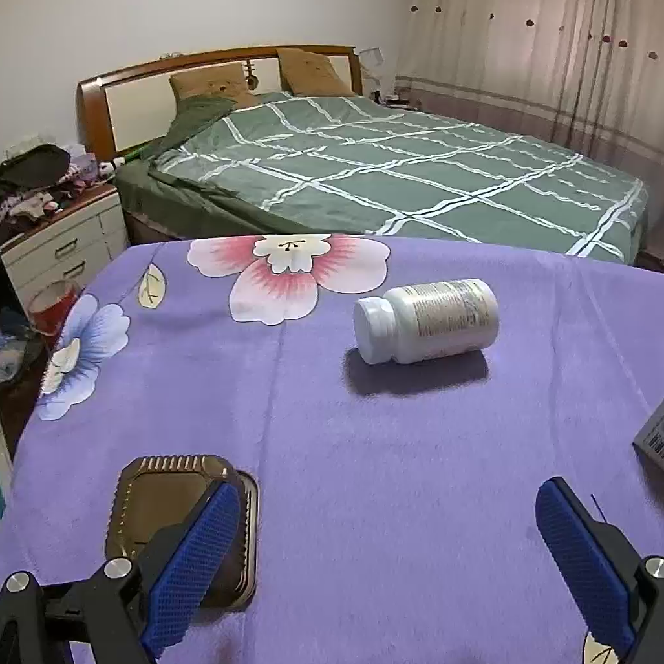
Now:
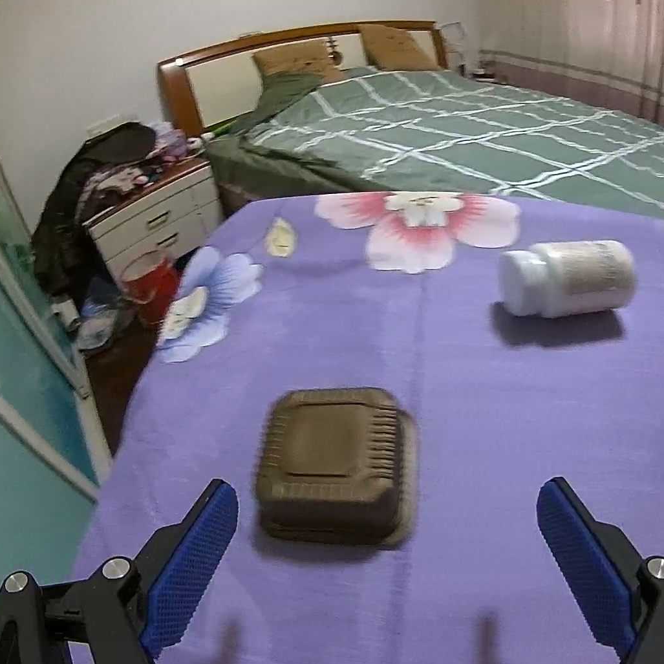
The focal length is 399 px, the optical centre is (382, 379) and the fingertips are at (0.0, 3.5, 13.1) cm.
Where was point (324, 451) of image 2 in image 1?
[163, 521]
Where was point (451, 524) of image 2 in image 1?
[293, 589]
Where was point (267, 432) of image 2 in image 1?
[117, 499]
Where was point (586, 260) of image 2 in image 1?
[442, 304]
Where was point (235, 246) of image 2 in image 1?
[110, 294]
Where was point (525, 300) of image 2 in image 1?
[375, 349]
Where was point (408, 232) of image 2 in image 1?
[273, 279]
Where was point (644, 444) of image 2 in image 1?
[506, 497]
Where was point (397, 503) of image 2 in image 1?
[240, 569]
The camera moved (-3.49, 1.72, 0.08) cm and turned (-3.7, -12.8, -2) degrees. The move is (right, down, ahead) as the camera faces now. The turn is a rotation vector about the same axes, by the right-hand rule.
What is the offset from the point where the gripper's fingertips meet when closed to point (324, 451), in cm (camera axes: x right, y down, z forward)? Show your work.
Match in image 1: (163, 521)
Lens distortion: too large to triangulate
Estimated depth ≈ 15.5 cm
Right of the camera = (x - centre x) * depth / focal length = (324 - 382) * 15.5 / 399 = -2.3 cm
Down from the camera = (y - centre y) * depth / focal length = (451 - 379) * 15.5 / 399 = 2.8 cm
From the fingertips = (right, down, depth) - fingertips = (-2.3, 2.8, 15.5) - (0.0, 3.5, 13.1) = (-2.3, -0.7, 2.4) cm
Between the fingers? no
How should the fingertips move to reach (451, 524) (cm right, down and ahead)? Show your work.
Match in image 1: (293, 589)
Lens distortion: too large to triangulate
Estimated depth ≈ 15.8 cm
Right of the camera ≈ 2.9 cm
Down from the camera ≈ 6.1 cm
From the fingertips = (right, down, depth) - fingertips = (2.9, 6.1, 15.8) - (0.0, 3.5, 13.1) = (2.9, 2.6, 2.7) cm
Between the fingers? no
